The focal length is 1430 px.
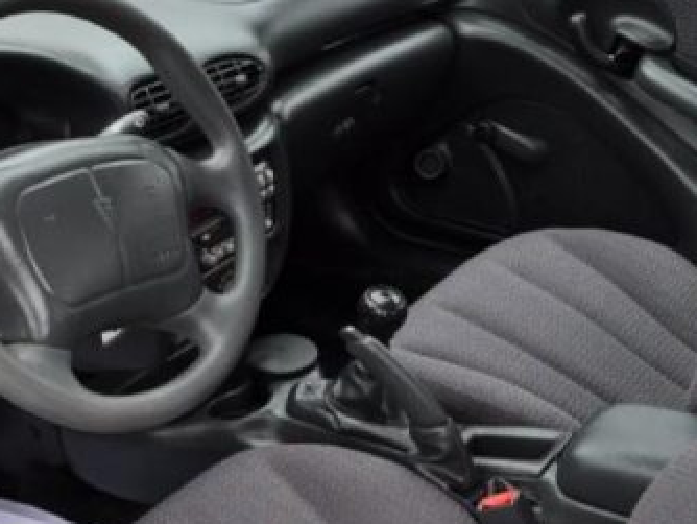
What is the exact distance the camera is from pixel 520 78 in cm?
251

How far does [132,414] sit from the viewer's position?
138cm

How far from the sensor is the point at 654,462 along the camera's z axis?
147 cm

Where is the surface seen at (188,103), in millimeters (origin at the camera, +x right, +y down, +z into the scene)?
(-173, -171, 1553)

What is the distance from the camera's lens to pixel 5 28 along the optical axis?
178 cm

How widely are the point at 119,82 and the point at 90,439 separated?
592 mm

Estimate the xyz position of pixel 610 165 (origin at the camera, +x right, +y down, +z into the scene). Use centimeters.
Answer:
(43, -16, 246)

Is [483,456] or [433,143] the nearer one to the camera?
[483,456]

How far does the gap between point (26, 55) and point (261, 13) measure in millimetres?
506

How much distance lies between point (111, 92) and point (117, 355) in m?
0.33

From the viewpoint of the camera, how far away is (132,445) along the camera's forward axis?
2.07 metres

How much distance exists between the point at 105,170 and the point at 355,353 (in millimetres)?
454

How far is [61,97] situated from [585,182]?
3.39ft

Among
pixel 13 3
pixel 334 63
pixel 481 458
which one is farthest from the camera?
pixel 334 63

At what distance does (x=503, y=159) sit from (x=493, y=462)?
1009 mm

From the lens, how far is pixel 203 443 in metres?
1.98

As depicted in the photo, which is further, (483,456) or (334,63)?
(334,63)

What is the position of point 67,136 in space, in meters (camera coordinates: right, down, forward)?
(-0.35, -0.16, 1.79)

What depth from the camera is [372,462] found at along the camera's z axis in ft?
5.23

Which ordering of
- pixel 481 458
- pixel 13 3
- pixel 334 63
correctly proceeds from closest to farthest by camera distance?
pixel 13 3 → pixel 481 458 → pixel 334 63

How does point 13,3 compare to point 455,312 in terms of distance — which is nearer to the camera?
point 13,3

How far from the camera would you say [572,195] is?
8.23 feet

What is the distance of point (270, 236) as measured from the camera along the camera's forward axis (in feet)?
6.89
